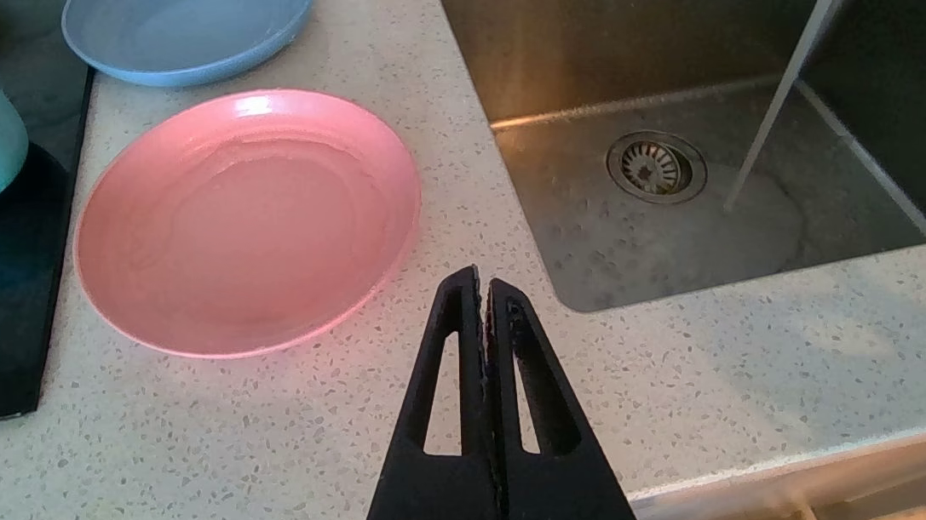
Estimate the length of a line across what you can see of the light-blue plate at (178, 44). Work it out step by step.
Physical size ≈ 16.6 cm
Opposite edges: (67, 44), (288, 44)
Apparent size = 288 − 67 = 221 px
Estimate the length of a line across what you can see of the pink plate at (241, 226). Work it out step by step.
Physical size ≈ 20.0 cm
Opposite edges: (80, 280), (416, 168)
Apparent size = √((416 − 80)² + (280 − 168)²) = 354 px
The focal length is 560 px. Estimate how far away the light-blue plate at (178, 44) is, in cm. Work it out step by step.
Depth = focal length × physical size / apparent size = 560 × 16.6 / 221 = 42.1 cm
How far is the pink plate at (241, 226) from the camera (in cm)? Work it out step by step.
Depth = focal length × physical size / apparent size = 560 × 20.0 / 354 = 31.6 cm
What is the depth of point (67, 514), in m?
0.265
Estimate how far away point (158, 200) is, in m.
0.354
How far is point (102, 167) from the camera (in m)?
0.379
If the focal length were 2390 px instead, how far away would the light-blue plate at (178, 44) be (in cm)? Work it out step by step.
Depth = focal length × physical size / apparent size = 2390 × 16.6 / 221 = 179.5 cm
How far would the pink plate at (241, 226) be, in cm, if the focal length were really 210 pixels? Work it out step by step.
Depth = focal length × physical size / apparent size = 210 × 20.0 / 354 = 11.9 cm
